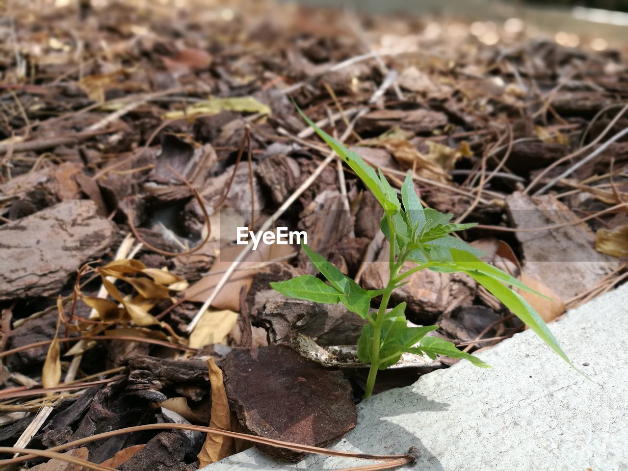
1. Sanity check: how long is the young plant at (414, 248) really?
Roughly 130 millimetres.
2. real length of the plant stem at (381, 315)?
around 66 millimetres
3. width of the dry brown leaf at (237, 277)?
Just about 30 millimetres.
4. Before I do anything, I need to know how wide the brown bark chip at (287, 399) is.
It measures about 37 millimetres.
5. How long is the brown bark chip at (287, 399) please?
It's 54 millimetres long.
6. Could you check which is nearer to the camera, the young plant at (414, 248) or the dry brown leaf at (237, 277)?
Should be the young plant.
